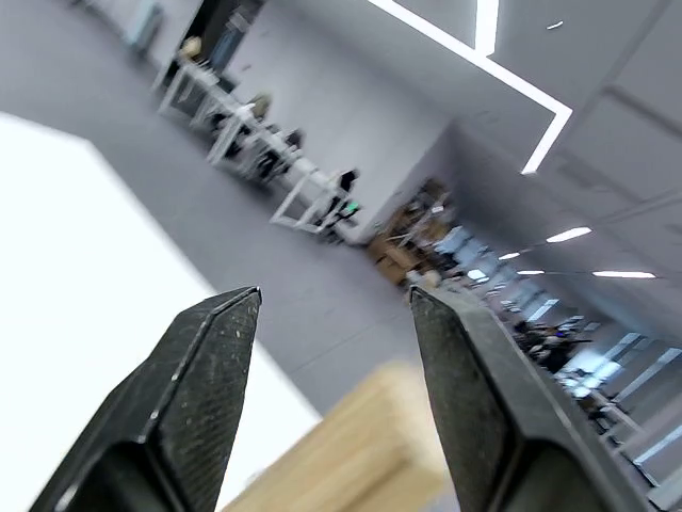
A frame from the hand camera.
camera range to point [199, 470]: 2.5 inches
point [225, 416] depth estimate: 3.0 inches
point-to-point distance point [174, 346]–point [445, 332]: 2.3 inches
